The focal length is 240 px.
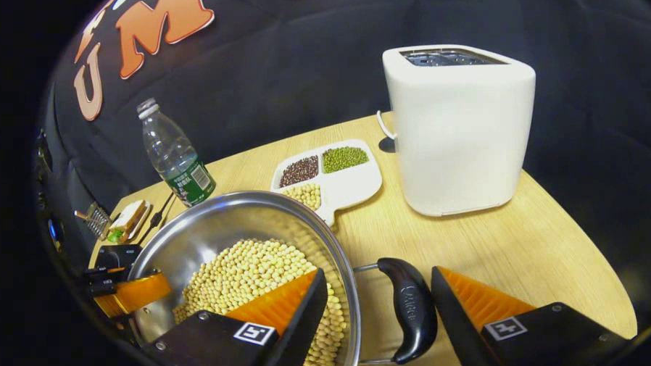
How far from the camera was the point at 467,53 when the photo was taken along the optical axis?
0.19m

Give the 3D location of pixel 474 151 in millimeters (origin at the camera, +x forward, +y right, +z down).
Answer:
(143, 108, -26)

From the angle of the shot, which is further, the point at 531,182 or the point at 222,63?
the point at 222,63

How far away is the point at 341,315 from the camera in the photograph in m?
0.14

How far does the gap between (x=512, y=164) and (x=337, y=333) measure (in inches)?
7.92

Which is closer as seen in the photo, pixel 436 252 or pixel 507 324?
pixel 507 324

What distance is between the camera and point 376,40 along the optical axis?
0.41 metres

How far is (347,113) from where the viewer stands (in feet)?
1.75

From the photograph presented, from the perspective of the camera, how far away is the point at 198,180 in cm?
26.8

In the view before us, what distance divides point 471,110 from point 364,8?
444mm

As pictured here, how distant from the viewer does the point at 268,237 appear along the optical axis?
0.24 meters

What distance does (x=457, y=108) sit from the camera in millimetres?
126

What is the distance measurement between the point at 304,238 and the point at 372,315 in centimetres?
9.3

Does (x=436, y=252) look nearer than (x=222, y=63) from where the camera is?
Yes

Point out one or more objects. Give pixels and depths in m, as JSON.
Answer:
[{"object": "white toaster", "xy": [459, 130], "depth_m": 0.136}, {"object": "pot", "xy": [220, 227], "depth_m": 0.249}, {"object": "beans", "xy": [249, 272], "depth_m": 0.214}]

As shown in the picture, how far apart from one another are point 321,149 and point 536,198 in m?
0.31

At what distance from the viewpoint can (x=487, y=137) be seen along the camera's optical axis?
132 mm

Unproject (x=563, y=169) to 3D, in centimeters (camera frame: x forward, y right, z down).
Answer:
(38.8, 65.1, -3.1)
